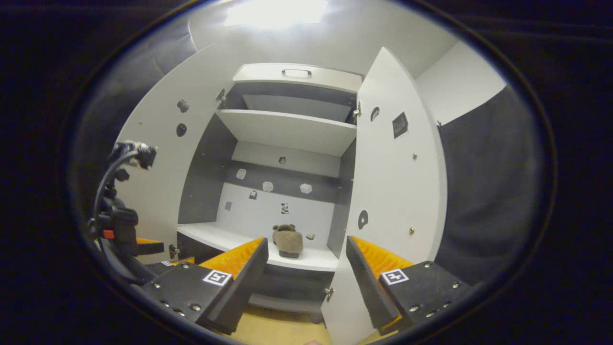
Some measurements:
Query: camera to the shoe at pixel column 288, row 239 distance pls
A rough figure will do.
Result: approx. 36 centimeters
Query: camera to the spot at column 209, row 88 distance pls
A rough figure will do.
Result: approx. 32 centimeters
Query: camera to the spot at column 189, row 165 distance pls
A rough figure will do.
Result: approx. 36 centimeters
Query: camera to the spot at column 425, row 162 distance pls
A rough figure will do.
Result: approx. 13 centimeters
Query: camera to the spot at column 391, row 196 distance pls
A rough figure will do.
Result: approx. 19 centimeters
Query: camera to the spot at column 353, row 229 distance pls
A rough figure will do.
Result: approx. 30 centimeters
